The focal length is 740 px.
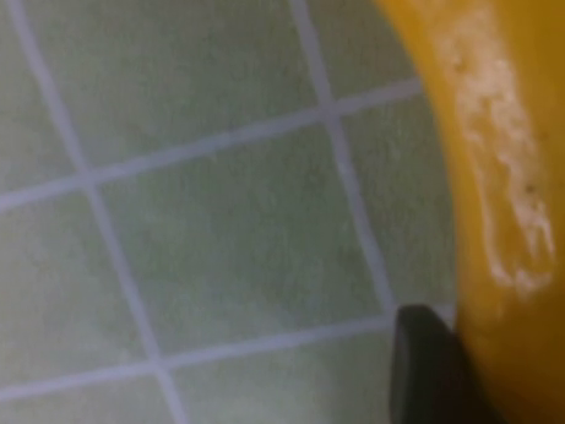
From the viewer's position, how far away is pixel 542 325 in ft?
0.286

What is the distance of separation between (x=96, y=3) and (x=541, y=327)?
9.8cm

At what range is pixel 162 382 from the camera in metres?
0.153

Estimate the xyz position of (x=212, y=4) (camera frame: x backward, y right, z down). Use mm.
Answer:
(-135, -13, -37)

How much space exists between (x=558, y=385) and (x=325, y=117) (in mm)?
65

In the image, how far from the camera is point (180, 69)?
0.140 m

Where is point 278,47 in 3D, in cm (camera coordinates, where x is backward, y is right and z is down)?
(-13.5, -0.1, -3.0)

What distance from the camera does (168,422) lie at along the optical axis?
0.155 m

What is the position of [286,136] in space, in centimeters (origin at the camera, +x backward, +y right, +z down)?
(-13.8, 0.1, -1.4)

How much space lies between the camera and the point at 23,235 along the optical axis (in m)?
0.154

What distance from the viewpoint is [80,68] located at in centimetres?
14.3

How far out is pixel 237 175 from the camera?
5.57 inches

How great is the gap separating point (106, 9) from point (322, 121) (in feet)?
0.149

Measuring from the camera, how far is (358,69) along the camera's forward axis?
0.132 metres

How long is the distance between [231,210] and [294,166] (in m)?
0.015

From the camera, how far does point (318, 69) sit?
13.4 centimetres
